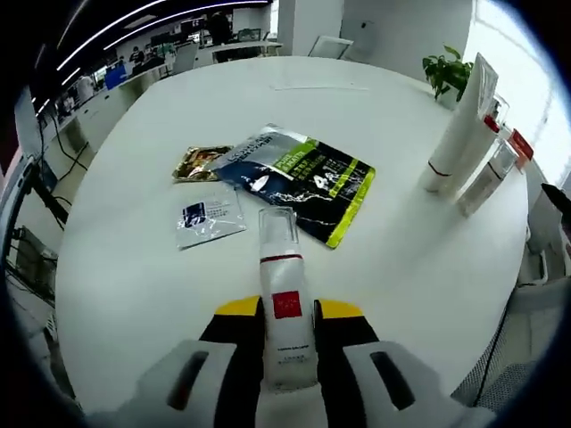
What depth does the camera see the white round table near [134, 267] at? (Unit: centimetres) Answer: 12.7 cm.
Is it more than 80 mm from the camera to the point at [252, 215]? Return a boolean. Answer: True
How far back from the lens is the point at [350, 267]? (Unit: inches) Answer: 5.6 in.
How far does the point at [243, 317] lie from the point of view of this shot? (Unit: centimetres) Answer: 8.4 cm.
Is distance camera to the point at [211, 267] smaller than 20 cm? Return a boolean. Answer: True
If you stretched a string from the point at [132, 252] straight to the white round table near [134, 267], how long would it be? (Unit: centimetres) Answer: 1.8 cm.
